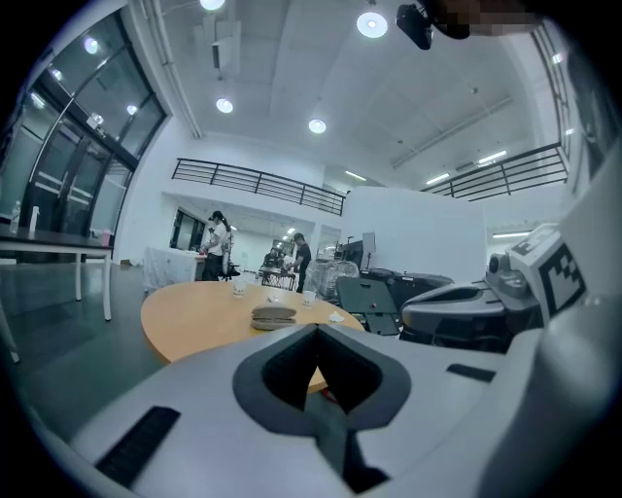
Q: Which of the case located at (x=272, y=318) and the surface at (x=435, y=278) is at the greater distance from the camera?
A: The surface at (x=435, y=278) is more distant.
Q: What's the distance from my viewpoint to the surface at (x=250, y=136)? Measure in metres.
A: Roughly 3.922 m.
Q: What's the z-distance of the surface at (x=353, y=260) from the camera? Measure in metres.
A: Estimated at 3.066 m.
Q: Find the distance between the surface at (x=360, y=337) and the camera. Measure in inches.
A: Roughly 3.3 in.
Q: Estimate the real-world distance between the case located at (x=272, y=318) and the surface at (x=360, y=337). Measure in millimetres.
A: It comes to 479 mm.
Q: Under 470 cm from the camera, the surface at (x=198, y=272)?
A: Yes.
